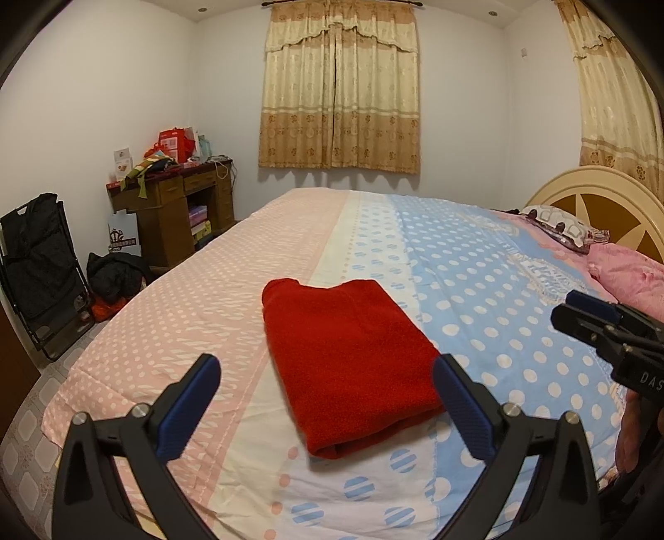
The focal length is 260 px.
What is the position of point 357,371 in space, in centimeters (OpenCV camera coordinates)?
(3.2, 8.7, 23.9)

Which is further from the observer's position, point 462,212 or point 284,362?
point 462,212

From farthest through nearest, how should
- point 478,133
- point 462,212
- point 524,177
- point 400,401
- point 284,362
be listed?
point 478,133 > point 524,177 > point 462,212 > point 284,362 > point 400,401

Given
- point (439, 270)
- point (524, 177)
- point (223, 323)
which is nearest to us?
point (223, 323)

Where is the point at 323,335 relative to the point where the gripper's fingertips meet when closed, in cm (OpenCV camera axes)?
(-0.2, 2.4, 15.2)

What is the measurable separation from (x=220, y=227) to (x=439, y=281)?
230.6cm

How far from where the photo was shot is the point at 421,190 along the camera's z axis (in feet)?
7.302

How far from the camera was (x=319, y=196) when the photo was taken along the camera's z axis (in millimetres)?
1207

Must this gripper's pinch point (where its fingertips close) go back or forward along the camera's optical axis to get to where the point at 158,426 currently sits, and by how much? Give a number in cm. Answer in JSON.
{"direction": "back", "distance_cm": 7.5}

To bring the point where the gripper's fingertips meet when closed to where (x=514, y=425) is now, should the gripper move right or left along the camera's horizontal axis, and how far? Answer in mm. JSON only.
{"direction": "right", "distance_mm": 59}

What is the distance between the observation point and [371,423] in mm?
194

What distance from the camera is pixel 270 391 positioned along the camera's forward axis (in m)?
0.247

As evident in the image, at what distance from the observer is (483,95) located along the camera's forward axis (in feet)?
5.214

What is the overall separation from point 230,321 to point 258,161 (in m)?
2.351

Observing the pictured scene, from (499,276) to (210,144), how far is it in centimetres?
284.5

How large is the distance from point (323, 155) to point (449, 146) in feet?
3.986

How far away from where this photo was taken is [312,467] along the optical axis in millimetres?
177

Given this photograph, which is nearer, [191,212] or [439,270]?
[439,270]

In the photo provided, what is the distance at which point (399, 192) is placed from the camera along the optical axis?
2276mm

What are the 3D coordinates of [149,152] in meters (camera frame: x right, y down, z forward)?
(-1.592, -1.177, 1.655)

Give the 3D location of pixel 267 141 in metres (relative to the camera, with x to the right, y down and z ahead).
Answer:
(-0.567, -1.376, 2.148)

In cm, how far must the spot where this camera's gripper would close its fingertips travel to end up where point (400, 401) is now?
12.5

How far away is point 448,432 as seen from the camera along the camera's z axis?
19.5cm

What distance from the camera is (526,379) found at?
0.784 ft

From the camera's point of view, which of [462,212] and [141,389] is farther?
[462,212]

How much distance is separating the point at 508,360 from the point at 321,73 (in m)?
2.552

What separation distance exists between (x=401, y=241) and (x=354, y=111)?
1896mm
